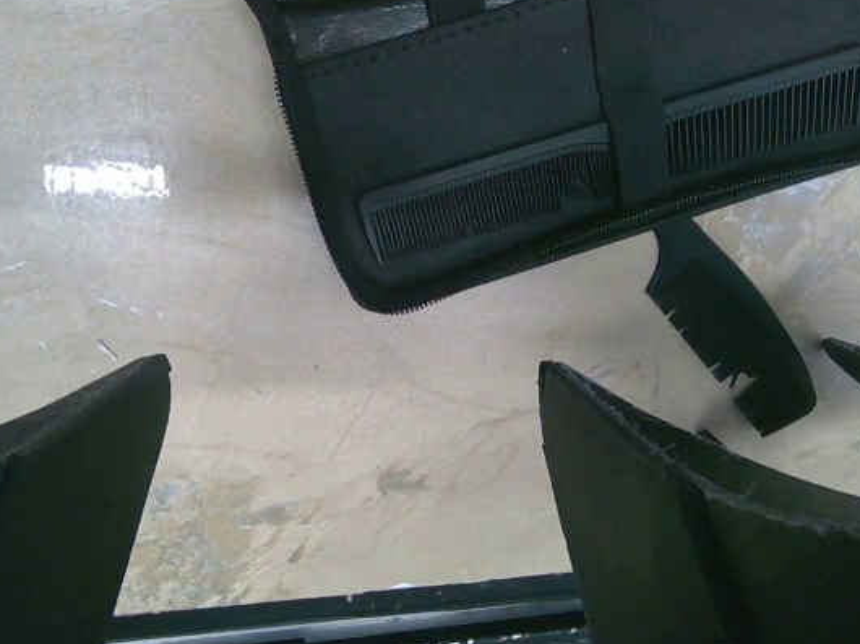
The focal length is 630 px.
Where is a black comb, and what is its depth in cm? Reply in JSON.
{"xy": [713, 305], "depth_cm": 26.5}
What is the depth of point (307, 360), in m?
0.246
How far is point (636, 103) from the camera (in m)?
0.212
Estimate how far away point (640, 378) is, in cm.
27.6
